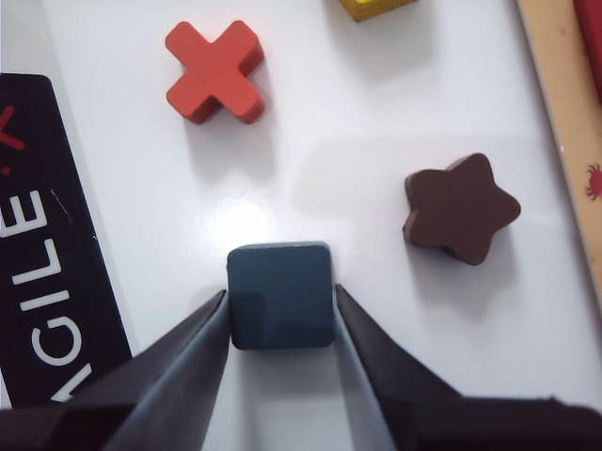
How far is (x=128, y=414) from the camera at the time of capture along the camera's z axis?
0.077 meters

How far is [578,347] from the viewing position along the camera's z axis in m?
0.137

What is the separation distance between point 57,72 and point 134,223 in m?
0.094

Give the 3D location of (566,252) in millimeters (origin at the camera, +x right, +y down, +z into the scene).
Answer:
(82, 9, 136)

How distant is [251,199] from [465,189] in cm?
6.9

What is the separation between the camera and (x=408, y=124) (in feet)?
0.464

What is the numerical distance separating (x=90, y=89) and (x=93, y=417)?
4.75 inches

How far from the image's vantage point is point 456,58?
0.452ft

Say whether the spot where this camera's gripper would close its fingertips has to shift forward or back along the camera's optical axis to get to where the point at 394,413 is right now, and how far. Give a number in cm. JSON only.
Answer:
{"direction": "back", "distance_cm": 6.7}

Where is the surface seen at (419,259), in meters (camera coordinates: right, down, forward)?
(0.037, 0.012, 0.143)

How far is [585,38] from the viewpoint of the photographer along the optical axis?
122mm

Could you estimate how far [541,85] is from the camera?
0.432 feet

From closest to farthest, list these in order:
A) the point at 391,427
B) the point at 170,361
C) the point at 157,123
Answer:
the point at 391,427 → the point at 170,361 → the point at 157,123

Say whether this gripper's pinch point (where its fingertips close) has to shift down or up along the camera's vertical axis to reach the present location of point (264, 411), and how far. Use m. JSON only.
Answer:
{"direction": "down", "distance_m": 0.042}

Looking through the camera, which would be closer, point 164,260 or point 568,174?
point 568,174

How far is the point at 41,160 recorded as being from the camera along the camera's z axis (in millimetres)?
193

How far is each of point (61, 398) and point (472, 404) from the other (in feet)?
0.656

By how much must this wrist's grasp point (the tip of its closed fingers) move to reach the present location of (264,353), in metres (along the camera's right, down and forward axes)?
(-0.007, 0.021, 0.014)

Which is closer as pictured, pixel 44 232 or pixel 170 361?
pixel 170 361

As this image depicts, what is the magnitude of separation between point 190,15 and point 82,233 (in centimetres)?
10.8

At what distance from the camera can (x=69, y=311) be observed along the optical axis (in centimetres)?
19.5

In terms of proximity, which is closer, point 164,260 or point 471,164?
point 471,164

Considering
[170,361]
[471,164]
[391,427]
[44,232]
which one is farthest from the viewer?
[44,232]

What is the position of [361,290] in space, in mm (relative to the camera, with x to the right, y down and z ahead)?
(19, 22, 146)

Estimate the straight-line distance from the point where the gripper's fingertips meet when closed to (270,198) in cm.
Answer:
3.5

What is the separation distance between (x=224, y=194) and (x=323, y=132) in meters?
0.040

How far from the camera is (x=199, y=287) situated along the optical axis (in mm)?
152
